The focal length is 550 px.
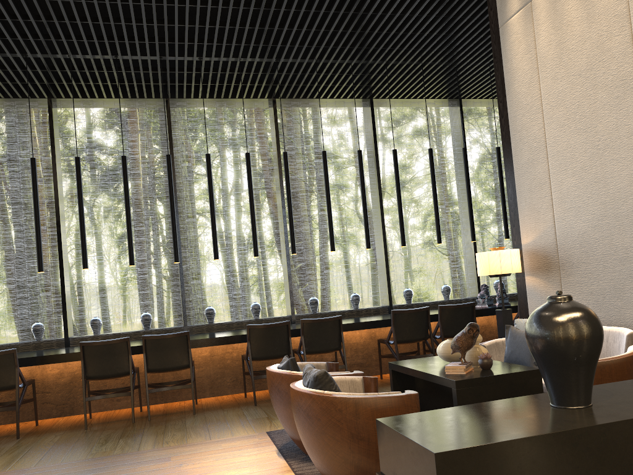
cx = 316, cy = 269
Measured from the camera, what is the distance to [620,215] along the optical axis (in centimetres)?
387

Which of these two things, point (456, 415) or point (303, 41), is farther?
point (303, 41)

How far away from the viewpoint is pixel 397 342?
614 cm

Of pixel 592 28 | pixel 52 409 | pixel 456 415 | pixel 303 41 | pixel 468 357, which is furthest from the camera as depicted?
pixel 303 41

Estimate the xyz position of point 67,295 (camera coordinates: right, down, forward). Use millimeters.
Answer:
(-3284, 343, 7222)

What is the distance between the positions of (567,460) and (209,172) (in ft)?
17.4

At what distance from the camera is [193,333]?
752cm

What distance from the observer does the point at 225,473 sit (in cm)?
349

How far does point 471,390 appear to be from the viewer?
10.4 ft

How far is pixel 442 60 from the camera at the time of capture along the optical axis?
717 cm

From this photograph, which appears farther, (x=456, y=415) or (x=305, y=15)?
(x=305, y=15)

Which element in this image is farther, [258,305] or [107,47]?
[258,305]

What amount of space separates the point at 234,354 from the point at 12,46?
4.31 m

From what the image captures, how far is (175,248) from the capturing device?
6312 millimetres

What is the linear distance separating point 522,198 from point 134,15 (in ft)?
13.6

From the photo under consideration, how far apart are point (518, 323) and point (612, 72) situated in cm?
195

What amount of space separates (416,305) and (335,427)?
19.1 ft

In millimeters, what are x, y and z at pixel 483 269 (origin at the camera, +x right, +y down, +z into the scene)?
(1471, -5, 4832)

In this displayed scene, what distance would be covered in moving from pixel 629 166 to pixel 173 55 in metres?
5.00

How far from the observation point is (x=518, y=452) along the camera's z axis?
1939mm

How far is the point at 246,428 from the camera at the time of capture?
15.2ft

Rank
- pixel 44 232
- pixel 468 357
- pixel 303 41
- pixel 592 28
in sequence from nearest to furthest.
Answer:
pixel 468 357
pixel 592 28
pixel 303 41
pixel 44 232

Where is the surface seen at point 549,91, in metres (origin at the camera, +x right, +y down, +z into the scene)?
(1.91, -1.46, 4.48)
